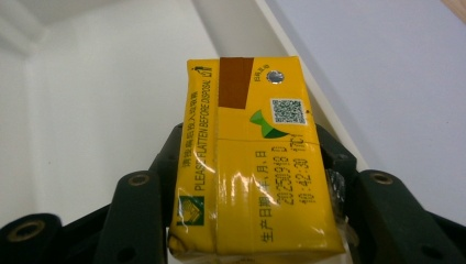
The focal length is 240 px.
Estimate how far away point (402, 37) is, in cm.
21.3
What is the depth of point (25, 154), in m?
0.18
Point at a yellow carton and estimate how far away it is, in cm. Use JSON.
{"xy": [253, 215], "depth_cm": 6.6}
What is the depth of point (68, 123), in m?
0.20
